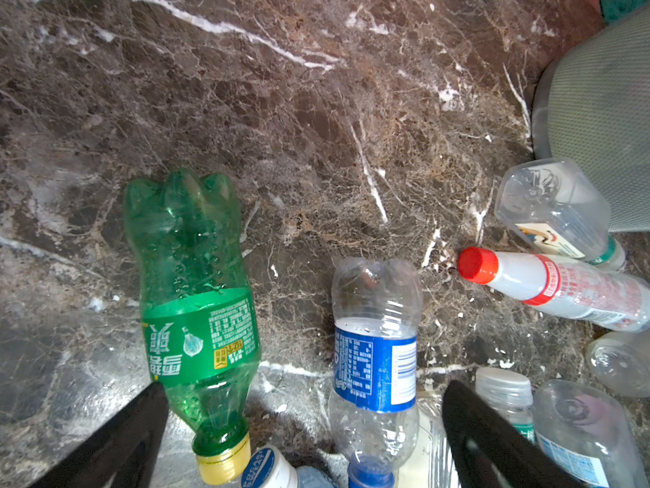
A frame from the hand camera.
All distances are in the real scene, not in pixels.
1. Calculate the distance from point x=573, y=450 to point x=289, y=324. A rough figure will do. Don't use digits.
two hundred seventy-nine millimetres
2. Point x=617, y=64 is how far from point x=134, y=272? A rough figure will do. Don't use digits.
four hundred thirty-eight millimetres
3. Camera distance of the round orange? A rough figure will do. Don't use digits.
not in this picture
